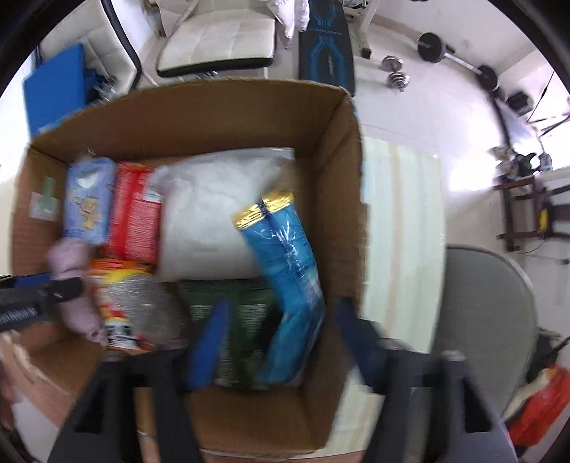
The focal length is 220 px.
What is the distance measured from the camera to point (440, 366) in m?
0.056

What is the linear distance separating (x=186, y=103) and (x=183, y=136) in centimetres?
4.1

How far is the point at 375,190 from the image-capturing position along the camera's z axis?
0.215 m

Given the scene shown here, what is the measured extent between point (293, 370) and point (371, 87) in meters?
1.368

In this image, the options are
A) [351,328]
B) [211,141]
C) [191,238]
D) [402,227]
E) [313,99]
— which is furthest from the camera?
[402,227]

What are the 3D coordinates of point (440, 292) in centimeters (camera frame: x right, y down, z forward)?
(19.1, 7.1, 21.7)

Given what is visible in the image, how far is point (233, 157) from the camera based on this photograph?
148 millimetres

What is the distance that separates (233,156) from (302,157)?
0.062 metres

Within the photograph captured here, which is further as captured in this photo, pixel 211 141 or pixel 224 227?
pixel 211 141

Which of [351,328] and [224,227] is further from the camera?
[224,227]

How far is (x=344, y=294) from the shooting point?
120 millimetres

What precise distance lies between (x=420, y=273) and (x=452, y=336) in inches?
4.37

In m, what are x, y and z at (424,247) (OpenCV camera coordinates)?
(0.158, 0.015, 0.217)

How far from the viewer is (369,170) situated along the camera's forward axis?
0.216 metres

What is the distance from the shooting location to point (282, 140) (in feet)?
0.527

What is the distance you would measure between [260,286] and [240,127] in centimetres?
11.5

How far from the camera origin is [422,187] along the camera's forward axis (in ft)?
0.726

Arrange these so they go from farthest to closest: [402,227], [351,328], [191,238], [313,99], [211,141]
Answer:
1. [402,227]
2. [211,141]
3. [191,238]
4. [313,99]
5. [351,328]

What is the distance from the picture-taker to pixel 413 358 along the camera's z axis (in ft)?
0.200

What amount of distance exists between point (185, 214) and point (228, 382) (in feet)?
0.516

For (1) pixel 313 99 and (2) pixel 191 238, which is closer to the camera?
(1) pixel 313 99

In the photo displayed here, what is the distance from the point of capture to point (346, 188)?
0.399 ft

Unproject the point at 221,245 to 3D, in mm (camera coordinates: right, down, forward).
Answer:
(-40, 8, 136)
